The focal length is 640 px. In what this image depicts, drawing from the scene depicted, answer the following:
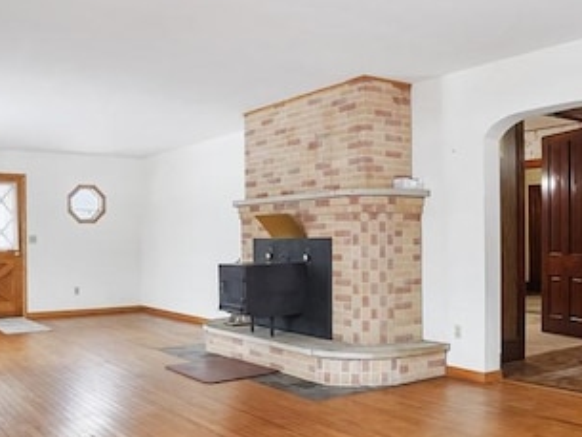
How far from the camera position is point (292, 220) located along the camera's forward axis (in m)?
5.91

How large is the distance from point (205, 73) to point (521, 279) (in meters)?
3.44

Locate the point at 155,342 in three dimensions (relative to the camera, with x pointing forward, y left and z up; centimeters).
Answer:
(696, 151, -138)

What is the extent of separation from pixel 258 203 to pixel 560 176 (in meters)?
3.64

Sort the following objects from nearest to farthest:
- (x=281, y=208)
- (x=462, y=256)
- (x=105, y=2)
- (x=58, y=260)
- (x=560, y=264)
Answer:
(x=105, y=2) → (x=462, y=256) → (x=281, y=208) → (x=560, y=264) → (x=58, y=260)

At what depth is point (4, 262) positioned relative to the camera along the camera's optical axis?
9.01 metres

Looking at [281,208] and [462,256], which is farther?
[281,208]

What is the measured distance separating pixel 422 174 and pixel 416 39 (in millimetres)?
1462

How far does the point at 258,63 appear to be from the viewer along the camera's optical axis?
194 inches

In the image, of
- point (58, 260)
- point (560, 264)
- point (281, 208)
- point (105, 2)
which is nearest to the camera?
point (105, 2)

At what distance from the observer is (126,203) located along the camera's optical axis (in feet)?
32.9

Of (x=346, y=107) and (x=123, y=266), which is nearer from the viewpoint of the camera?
(x=346, y=107)

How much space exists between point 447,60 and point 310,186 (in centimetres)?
165

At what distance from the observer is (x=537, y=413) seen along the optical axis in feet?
13.6

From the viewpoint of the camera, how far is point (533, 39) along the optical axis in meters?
4.43

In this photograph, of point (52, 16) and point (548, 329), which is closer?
point (52, 16)

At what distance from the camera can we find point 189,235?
8.75 m

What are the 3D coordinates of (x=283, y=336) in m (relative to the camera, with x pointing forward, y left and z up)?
(5.66, 0.07, -1.07)

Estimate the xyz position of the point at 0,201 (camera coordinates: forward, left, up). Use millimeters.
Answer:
(9071, 4204, 243)

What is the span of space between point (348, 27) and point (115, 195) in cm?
664

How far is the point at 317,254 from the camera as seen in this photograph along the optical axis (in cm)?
567

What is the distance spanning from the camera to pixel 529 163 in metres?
11.1

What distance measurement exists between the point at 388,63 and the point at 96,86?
253 centimetres
